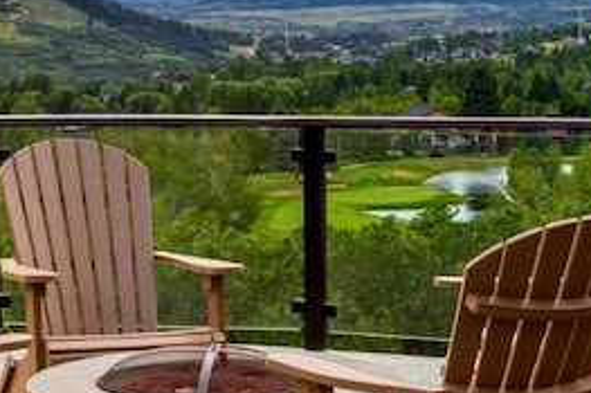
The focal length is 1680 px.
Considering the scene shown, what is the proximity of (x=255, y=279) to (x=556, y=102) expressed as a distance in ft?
13.8

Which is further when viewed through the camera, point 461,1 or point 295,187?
point 461,1

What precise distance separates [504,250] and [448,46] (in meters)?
13.5

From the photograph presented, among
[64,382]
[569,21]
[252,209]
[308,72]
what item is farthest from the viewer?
[569,21]

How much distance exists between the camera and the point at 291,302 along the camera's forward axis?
716cm

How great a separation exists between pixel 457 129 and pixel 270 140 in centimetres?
79

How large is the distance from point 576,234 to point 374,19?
16.0m

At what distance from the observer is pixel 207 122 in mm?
7021

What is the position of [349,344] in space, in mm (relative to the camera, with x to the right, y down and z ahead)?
(230, 636, 7228)

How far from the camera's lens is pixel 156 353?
4.91 meters

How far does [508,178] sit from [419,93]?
3.00m

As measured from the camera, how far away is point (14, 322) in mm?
7332

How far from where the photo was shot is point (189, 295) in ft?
21.7

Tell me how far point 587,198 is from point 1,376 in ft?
7.86

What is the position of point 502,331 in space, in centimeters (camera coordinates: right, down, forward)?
(42, 28, 350)

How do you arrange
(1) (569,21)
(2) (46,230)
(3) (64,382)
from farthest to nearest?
(1) (569,21) → (2) (46,230) → (3) (64,382)

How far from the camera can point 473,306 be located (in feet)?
11.4

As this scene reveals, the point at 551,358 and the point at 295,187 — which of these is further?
the point at 295,187

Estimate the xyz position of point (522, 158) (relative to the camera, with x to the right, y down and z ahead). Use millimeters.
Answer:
(898, -151, 6771)

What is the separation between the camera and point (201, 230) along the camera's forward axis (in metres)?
6.85

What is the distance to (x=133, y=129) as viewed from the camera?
7.04 meters

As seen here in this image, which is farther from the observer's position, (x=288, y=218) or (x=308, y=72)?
(x=308, y=72)

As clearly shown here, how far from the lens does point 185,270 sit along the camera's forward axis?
5.99 meters
